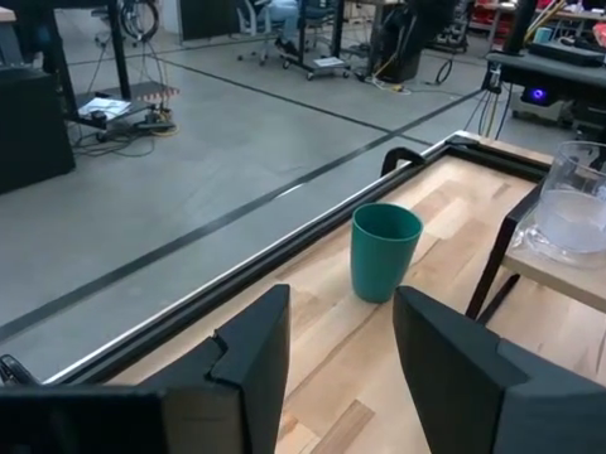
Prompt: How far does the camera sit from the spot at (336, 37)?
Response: Looks like 4.701 meters.

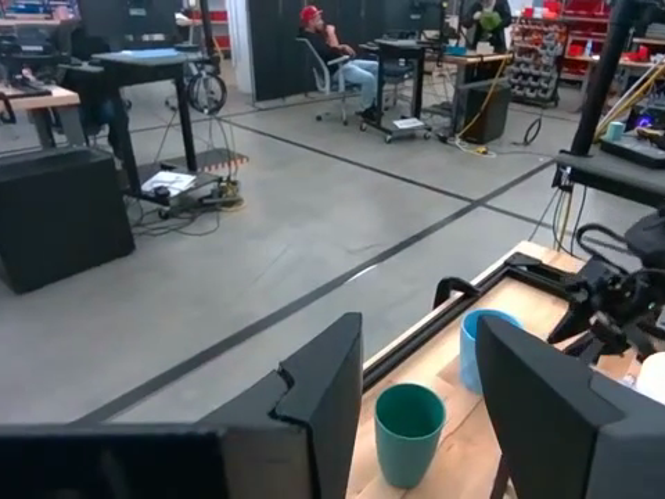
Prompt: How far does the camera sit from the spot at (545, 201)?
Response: Looks like 3.229 meters.

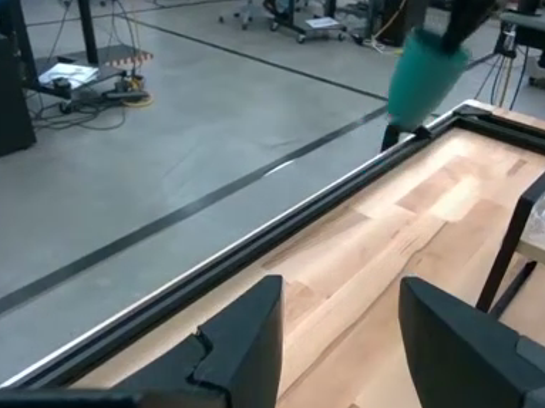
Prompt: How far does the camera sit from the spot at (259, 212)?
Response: Looks like 2.072 meters.

